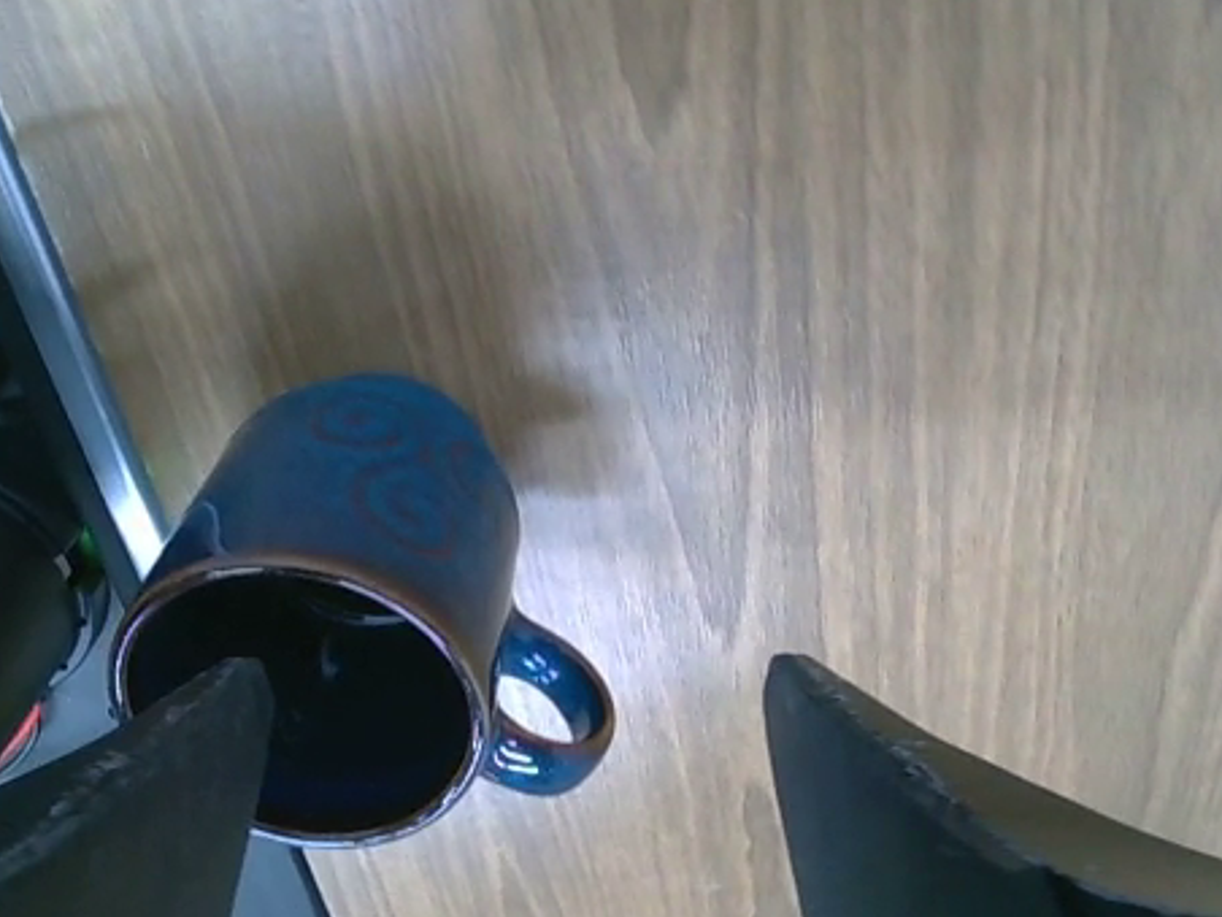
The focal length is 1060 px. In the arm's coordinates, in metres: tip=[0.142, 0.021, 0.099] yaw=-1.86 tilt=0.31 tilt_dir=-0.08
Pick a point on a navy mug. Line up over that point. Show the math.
Navy mug: at (339, 555)
Spot straight below the gripper: (544, 401)
Error right in the image: about -0.028 m
Error up in the image: about 0.009 m, ignoring height (the point only appears below the landing spot because of the viewpoint)
Image right, in the arm's axes = (cos(yaw), sin(yaw)) = (cos(-1.86), sin(-1.86)) = (-0.285, -0.958)
Image up, in the arm's axes = (-sin(yaw), cos(yaw)) = (0.958, -0.285)
Move = error right * image right + error up * image up = -0.028 * (-0.285, -0.958) + 0.009 * (0.958, -0.285) = (0.017, 0.024) m
Target = tip + move = (0.142, 0.021) + (0.017, 0.024) = (0.159, 0.045) m
Length of the move = sqrt(0.017^2 + 0.024^2) = 0.029 m
Lined up before moving (within 0.02 m)? 0.029 >= 0.02, so no
